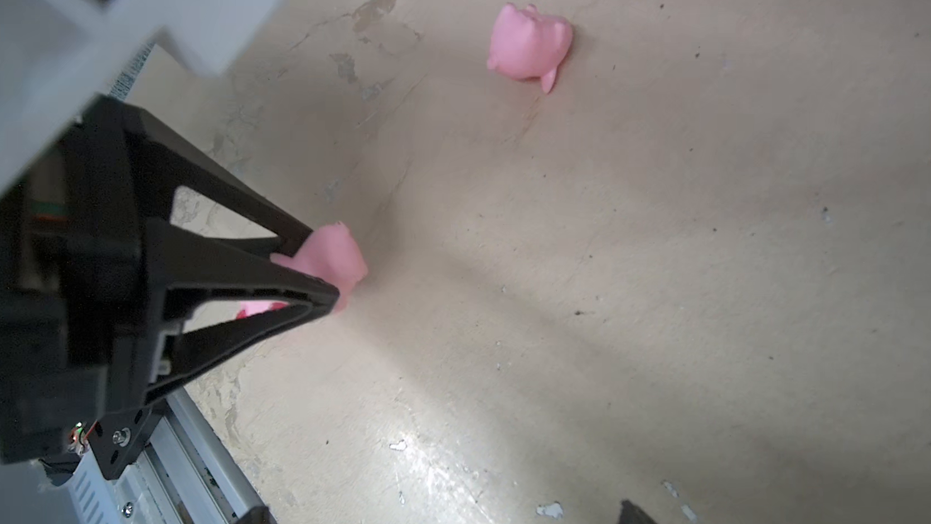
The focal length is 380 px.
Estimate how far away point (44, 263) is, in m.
0.09
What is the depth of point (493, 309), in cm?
19.3
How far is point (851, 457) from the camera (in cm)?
12.8
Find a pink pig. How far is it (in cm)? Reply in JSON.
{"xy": [530, 35], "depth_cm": 17.6}
